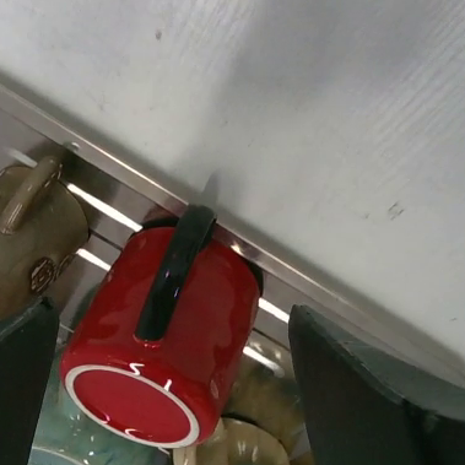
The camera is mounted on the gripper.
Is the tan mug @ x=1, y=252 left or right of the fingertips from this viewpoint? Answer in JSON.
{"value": "left"}

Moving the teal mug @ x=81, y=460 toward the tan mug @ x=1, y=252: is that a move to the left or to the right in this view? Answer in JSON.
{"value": "left"}

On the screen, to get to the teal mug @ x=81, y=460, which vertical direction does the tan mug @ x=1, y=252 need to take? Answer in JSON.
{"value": "down"}

